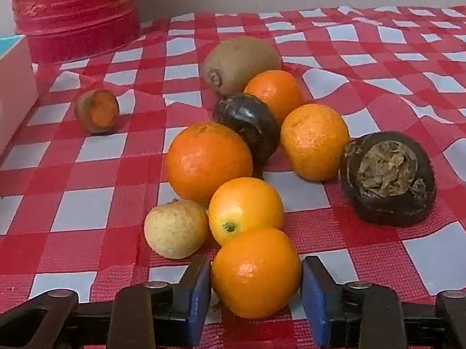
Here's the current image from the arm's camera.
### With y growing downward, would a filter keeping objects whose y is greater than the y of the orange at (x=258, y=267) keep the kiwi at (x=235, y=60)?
no

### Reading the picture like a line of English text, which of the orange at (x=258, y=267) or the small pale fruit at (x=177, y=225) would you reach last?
the orange

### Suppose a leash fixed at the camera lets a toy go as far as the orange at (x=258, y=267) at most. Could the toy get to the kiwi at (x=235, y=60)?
no

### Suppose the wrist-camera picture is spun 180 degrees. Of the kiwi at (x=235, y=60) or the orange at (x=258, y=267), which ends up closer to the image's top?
the orange

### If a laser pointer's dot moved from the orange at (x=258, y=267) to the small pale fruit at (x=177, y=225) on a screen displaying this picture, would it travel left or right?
left

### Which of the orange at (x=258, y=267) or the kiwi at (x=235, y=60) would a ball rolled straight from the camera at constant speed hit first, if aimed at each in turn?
the orange

